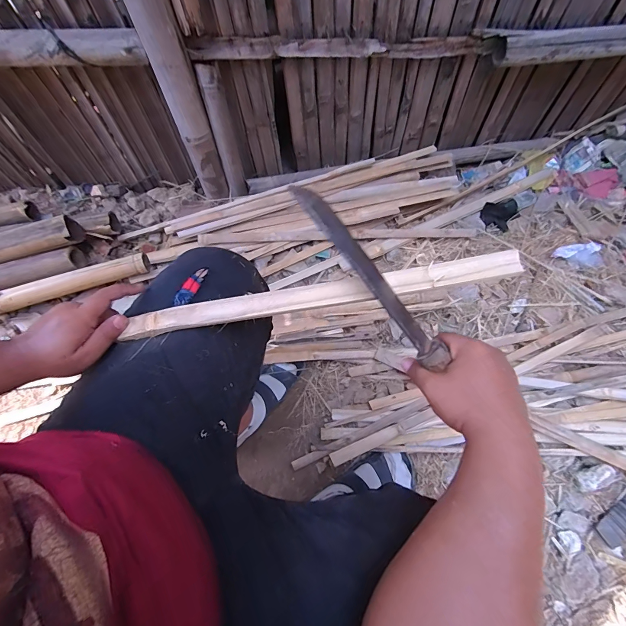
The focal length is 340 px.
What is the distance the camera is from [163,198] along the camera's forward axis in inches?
38.40

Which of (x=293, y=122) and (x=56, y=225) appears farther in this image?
(x=293, y=122)

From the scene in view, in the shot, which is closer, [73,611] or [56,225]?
[73,611]

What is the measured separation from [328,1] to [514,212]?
71.8 centimetres

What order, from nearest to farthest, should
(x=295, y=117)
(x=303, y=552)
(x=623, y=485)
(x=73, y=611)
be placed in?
(x=73, y=611) → (x=303, y=552) → (x=623, y=485) → (x=295, y=117)

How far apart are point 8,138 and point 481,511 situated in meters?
1.25

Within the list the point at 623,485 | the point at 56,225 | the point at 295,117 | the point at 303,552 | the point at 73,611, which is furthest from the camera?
the point at 295,117

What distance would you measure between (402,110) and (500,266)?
745 millimetres

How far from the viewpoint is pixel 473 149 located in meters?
1.05

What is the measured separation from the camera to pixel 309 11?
69.7cm

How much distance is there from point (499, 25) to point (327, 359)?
2.901 ft

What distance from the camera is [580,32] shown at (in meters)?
0.81

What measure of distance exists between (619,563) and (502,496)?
0.65 m

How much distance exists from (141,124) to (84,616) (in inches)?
37.23

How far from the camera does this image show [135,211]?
0.95 metres

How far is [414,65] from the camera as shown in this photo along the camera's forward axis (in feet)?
2.68

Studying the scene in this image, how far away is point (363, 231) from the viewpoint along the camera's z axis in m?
0.90

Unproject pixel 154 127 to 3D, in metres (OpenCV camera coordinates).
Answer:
(-0.393, -0.462, 0.835)

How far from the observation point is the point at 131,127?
84.2cm

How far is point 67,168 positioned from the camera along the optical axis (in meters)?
0.97

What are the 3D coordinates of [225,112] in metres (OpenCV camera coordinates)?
(-0.202, -0.462, 0.774)

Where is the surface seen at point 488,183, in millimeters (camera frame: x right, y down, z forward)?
(557, -409, 1063)
